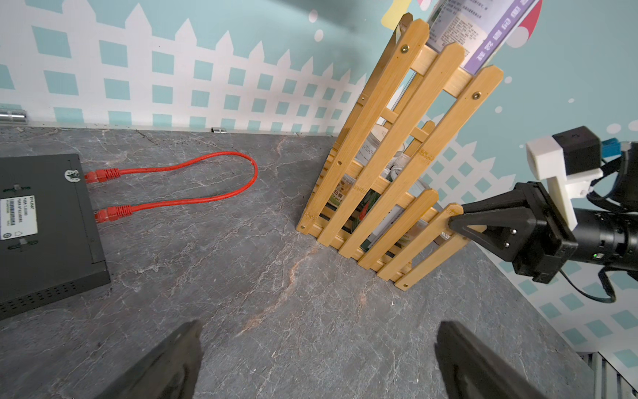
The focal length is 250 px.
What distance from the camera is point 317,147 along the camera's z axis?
0.60 m

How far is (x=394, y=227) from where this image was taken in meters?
0.34

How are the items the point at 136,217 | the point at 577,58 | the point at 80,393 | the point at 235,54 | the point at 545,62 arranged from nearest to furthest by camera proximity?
1. the point at 80,393
2. the point at 136,217
3. the point at 235,54
4. the point at 577,58
5. the point at 545,62

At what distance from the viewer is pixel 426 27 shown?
0.21 meters

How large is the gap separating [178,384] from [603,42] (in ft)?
2.66

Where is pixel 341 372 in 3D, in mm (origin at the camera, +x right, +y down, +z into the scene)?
(26, 187, 284)

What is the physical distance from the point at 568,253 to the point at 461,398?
0.880 ft

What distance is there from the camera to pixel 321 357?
286 mm

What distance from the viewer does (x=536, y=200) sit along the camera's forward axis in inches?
11.17

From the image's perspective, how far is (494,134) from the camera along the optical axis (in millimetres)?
636

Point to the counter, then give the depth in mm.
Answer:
(227, 290), 287 mm

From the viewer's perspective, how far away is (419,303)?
1.350ft

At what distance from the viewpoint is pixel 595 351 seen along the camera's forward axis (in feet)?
1.80

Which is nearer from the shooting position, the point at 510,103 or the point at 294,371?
the point at 294,371

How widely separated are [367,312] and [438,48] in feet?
1.04

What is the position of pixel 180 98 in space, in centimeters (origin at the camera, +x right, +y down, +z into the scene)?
(-24.6, -16.9, 43.1)

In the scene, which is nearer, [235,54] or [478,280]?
[235,54]

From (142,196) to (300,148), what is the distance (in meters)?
0.33

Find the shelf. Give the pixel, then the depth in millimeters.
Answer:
(413,173), 293 millimeters
